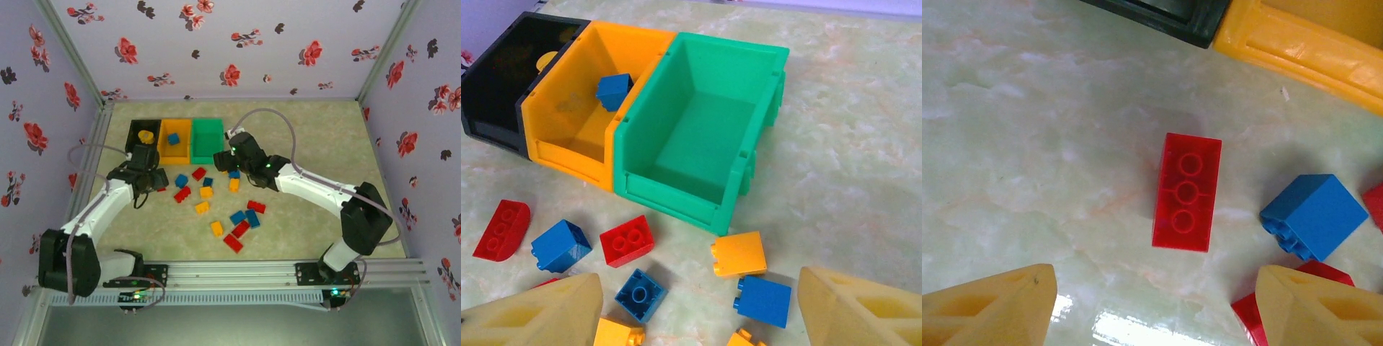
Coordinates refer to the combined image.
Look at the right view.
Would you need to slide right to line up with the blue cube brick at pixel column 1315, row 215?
Yep

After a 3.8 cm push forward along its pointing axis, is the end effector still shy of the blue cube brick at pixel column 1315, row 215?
Yep

